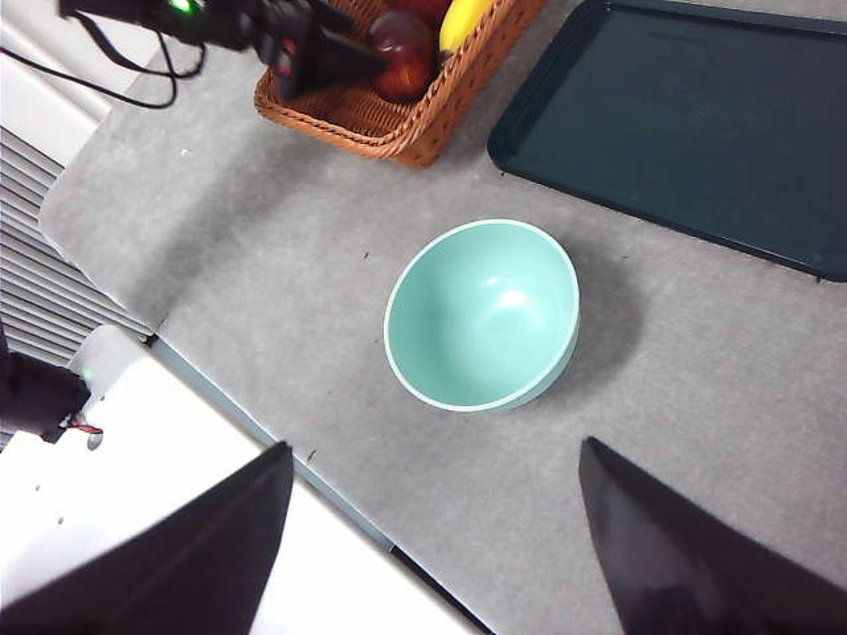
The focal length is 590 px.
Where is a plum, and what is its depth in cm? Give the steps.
Location: (404, 60)
Edge pixels: (380, 55), (436, 55)
Span in the image = 436 - 380 = 56 px
Physical span ~ 4.3 cm
Distance = focal length * physical span / span in the image = 590 * 4.3 / 56 = 45.3 cm
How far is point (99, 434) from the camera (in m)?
0.517
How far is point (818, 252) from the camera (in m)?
0.324
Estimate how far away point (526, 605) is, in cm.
32.0
